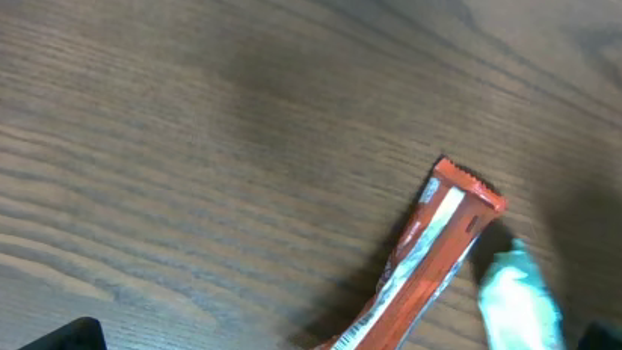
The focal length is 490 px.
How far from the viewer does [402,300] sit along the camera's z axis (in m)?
0.28

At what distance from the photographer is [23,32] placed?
0.970ft

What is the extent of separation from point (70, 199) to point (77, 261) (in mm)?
35

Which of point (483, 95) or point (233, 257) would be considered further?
point (483, 95)

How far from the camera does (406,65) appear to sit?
32.4cm

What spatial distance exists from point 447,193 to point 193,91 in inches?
6.64

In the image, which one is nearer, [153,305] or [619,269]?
[153,305]

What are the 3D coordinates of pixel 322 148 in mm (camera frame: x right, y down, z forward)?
(8, -17, 309)

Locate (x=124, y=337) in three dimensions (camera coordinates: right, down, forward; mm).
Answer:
(-104, 91, 280)

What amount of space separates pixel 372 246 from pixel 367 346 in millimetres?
62

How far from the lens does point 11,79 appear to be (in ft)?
0.96

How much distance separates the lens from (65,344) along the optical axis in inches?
3.36

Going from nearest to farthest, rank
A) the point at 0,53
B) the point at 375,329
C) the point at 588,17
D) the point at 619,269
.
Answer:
the point at 375,329 < the point at 0,53 < the point at 619,269 < the point at 588,17

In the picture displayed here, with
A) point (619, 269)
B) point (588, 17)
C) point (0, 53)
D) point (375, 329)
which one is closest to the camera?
point (375, 329)

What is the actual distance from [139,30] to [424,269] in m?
0.22

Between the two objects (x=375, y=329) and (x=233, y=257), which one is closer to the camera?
(x=375, y=329)

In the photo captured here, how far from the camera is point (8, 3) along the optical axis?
0.30 meters

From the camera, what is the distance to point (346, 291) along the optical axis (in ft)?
0.98

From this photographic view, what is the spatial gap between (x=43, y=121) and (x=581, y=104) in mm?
351

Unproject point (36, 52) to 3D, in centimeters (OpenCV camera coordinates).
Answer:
(-16.0, -7.2, 29.5)

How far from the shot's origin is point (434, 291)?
284 mm

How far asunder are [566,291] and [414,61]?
0.19 m

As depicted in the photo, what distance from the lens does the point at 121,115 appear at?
296 millimetres
